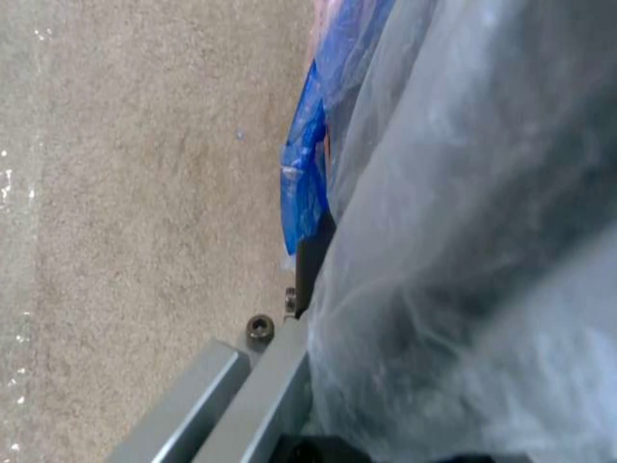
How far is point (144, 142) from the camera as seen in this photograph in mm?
290

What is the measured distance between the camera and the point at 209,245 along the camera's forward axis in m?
0.298

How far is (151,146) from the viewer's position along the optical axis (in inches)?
11.47

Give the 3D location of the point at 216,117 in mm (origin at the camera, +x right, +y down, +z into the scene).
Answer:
(-88, -83, 304)

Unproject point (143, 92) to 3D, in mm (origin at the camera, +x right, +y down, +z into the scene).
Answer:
(-154, -98, 292)

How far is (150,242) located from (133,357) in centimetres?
7.9

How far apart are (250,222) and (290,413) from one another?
0.238m

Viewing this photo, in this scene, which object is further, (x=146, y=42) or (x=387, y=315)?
(x=146, y=42)

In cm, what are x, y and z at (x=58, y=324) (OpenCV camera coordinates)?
(-21.7, 6.1, 27.0)

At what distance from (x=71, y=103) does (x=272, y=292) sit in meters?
0.224

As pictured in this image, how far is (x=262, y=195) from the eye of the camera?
1.016 feet

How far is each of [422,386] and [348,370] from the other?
1.8 centimetres

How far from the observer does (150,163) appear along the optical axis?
0.291 metres

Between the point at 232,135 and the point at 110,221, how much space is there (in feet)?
0.411

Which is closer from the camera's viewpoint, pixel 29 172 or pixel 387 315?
pixel 387 315

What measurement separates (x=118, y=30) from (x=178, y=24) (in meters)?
0.054

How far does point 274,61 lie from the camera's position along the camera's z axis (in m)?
0.318

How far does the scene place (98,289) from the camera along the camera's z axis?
0.278 metres

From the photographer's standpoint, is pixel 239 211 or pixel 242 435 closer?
pixel 242 435

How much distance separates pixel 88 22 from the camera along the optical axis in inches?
11.23

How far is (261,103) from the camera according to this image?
31.3cm
